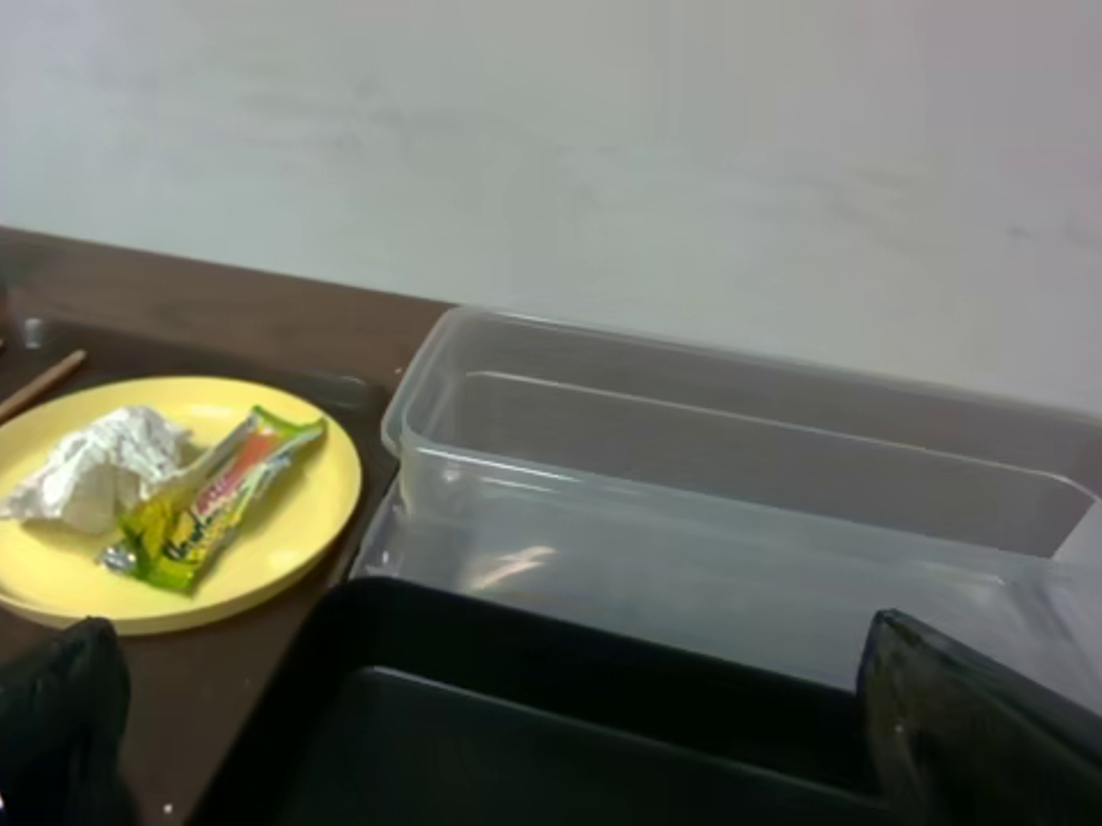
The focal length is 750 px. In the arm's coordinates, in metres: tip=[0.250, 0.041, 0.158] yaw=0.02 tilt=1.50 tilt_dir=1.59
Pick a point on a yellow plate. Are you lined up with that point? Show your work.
Yellow plate: pixel (28, 563)
Spot straight below the gripper: below the picture
Error right in the picture ≈ -0.182 m
Error up in the picture ≈ 0.180 m
Picture right, in the arm's axes = (cos(yaw), sin(yaw)) = (cos(0.02), sin(0.02)) = (1.000, 0.020)
Picture up, in the arm's axes = (-sin(yaw), cos(yaw)) = (-0.020, 1.000)
Move = error right * picture right + error up * picture up = -0.182 * (1.000, 0.020) + 0.180 * (-0.020, 1.000) = (-0.186, 0.176) m
Goal = tip + move = (0.250, 0.041) + (-0.186, 0.176) = (0.064, 0.217) m
Length of the move = sqrt((-0.186)^2 + 0.176^2) = 0.256 m
Lined up (within 0.02 m)? 0.256 >= 0.02, so no
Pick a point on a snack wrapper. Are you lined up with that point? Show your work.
Snack wrapper: pixel (187, 524)
Spot straight below the gripper: below the picture
Error right in the picture ≈ -0.119 m
Error up in the picture ≈ 0.198 m
Picture right, in the arm's axes = (cos(yaw), sin(yaw)) = (cos(0.02), sin(0.02)) = (1.000, 0.020)
Picture up, in the arm's axes = (-sin(yaw), cos(yaw)) = (-0.020, 1.000)
Move = error right * picture right + error up * picture up = -0.119 * (1.000, 0.020) + 0.198 * (-0.020, 1.000) = (-0.123, 0.196) m
Goal = tip + move = (0.250, 0.041) + (-0.123, 0.196) = (0.127, 0.237) m
Length of the move = sqrt((-0.123)^2 + 0.196^2) = 0.231 m
Lined up (within 0.02 m)? 0.231 >= 0.02, so no
